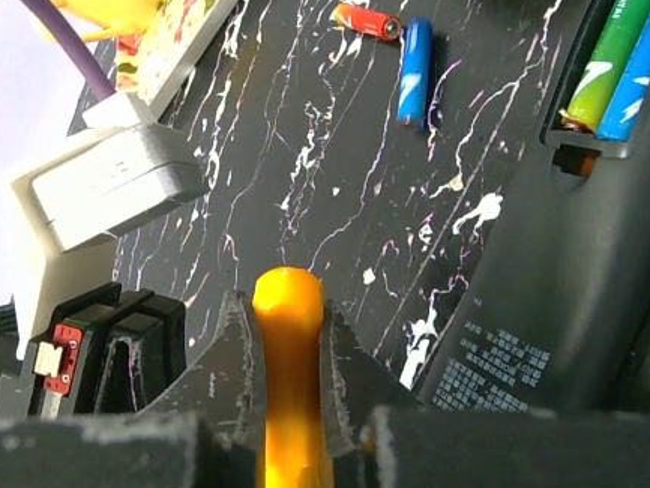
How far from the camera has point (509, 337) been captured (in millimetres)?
156

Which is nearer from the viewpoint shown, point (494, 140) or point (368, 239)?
point (494, 140)

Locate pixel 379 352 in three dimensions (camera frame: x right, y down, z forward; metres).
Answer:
(0.019, 0.039, 0.213)

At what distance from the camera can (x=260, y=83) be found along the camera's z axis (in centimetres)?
34.3

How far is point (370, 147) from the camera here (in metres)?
0.249

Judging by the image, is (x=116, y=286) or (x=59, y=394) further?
(x=116, y=286)

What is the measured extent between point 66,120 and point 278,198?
54.9 centimetres

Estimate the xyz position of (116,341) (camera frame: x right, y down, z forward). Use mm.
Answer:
(-60, 28, 168)

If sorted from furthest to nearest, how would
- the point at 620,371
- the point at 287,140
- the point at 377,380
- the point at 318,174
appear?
the point at 287,140 > the point at 318,174 > the point at 620,371 > the point at 377,380

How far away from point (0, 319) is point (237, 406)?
5.52 inches

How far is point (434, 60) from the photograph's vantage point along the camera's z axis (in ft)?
0.763

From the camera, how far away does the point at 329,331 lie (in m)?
0.116

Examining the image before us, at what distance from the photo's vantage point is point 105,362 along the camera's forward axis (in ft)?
0.555

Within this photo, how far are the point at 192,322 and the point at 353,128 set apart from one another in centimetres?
14.4

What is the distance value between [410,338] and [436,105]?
0.291ft

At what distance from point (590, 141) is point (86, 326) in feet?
0.469

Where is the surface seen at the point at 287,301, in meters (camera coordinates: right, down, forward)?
(-0.008, 0.011, 0.118)

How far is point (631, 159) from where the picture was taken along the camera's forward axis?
0.141m

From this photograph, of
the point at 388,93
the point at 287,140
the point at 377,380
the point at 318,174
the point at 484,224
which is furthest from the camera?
the point at 287,140

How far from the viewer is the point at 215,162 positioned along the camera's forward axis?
0.361 meters

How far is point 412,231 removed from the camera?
8.53 inches

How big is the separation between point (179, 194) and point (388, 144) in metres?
0.106

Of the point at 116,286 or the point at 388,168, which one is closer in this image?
the point at 116,286
